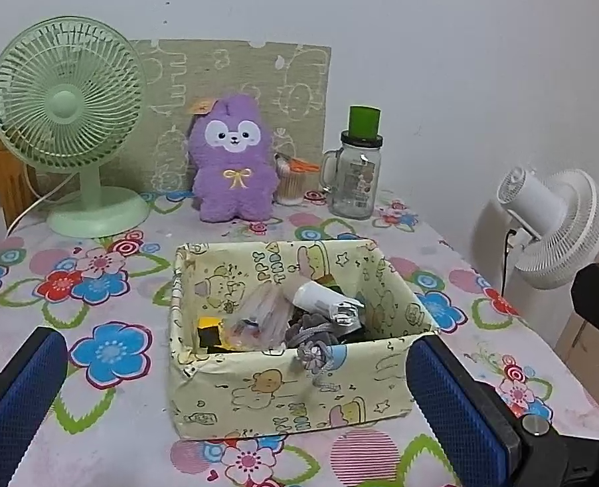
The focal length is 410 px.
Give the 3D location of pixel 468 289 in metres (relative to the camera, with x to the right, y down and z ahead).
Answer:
(0.235, 0.065, 0.530)

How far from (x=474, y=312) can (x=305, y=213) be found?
1.104ft

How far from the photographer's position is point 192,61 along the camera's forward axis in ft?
2.113

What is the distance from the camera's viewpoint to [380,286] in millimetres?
379

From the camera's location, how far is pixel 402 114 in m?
0.792

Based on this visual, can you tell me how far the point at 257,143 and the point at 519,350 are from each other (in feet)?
1.623

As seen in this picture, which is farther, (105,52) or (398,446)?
(105,52)

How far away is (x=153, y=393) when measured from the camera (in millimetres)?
326

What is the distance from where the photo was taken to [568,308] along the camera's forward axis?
1283mm

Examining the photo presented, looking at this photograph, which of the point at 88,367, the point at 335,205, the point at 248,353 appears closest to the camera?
the point at 248,353

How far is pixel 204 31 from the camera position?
24.57 inches

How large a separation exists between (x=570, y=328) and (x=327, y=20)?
1341 mm

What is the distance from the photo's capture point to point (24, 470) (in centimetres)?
22.3

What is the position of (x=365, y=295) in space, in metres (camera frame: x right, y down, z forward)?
(0.067, 0.052, 0.405)

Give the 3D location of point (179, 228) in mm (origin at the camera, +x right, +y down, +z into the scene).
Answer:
(-183, -21, 607)

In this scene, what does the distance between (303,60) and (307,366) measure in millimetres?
598

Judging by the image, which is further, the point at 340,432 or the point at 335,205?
the point at 335,205

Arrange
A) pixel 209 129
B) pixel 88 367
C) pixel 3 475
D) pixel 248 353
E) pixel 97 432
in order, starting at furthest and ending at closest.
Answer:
1. pixel 209 129
2. pixel 88 367
3. pixel 97 432
4. pixel 248 353
5. pixel 3 475

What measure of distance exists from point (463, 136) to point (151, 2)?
70.1 centimetres

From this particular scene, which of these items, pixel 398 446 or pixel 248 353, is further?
pixel 398 446

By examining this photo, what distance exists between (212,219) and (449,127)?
55.4cm

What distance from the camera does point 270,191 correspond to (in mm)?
661

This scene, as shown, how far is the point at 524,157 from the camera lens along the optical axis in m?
0.927
